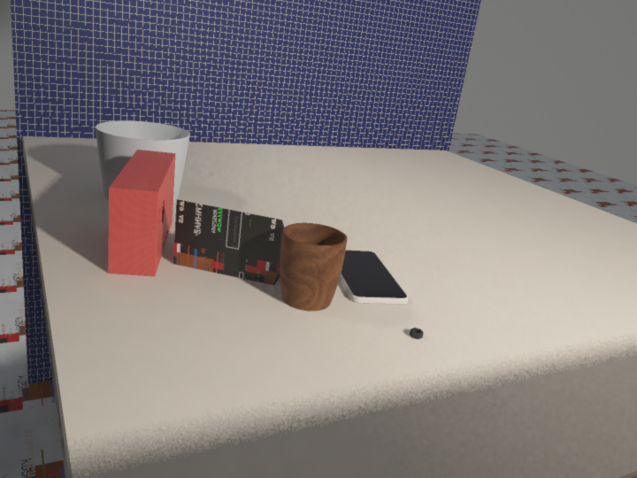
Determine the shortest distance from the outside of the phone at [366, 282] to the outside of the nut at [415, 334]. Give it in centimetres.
about 6.6 centimeters
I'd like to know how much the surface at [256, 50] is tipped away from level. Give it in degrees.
about 90°
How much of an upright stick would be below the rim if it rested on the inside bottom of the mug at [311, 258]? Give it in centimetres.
about 7.9 centimeters
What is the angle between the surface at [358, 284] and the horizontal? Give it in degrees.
about 0°
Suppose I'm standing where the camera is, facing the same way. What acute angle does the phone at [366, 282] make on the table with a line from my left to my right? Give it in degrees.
about 78°
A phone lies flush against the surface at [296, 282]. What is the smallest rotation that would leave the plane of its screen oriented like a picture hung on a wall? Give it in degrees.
about 6°
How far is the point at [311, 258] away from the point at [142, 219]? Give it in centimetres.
about 20.0 centimeters
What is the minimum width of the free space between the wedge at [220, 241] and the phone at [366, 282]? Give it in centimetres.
about 5.0 centimeters
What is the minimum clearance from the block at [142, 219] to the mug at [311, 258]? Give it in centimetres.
about 14.4 centimeters
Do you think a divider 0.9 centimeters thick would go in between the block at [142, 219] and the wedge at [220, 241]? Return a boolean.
true
